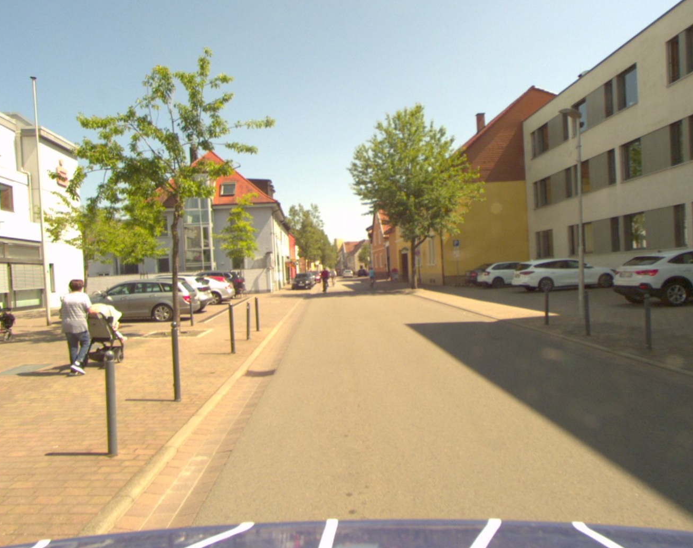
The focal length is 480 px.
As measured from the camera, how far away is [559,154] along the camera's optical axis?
28676 mm

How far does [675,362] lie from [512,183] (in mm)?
27574

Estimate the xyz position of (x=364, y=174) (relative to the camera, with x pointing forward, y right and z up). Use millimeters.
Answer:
(31198, 1146, 6433)

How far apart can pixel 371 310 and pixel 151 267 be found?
26.7 metres

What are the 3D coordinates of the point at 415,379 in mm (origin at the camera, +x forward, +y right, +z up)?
(7222, 1022, -1573)

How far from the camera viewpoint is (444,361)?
27.5ft

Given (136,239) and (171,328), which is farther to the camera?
(136,239)

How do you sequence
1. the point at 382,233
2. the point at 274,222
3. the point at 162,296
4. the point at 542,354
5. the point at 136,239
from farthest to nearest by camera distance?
the point at 382,233 > the point at 274,222 > the point at 136,239 > the point at 162,296 > the point at 542,354

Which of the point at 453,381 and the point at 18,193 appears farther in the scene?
the point at 18,193

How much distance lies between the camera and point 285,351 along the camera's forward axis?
34.6ft

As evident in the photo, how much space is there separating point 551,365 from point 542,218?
25700 millimetres

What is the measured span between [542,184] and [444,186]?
8025mm

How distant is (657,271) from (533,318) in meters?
3.47

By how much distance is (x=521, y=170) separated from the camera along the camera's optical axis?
33.2 meters

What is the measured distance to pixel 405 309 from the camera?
1820 cm

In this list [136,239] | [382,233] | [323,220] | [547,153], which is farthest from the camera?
[382,233]

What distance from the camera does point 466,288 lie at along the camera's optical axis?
2939 centimetres

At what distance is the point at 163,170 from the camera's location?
11732mm

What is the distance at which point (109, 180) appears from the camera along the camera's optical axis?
11962 mm

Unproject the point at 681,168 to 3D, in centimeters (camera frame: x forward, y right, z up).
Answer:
(1925, 1306, 409)

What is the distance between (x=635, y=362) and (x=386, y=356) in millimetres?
4096

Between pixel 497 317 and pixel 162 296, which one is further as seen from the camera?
pixel 162 296

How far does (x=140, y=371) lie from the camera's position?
335 inches
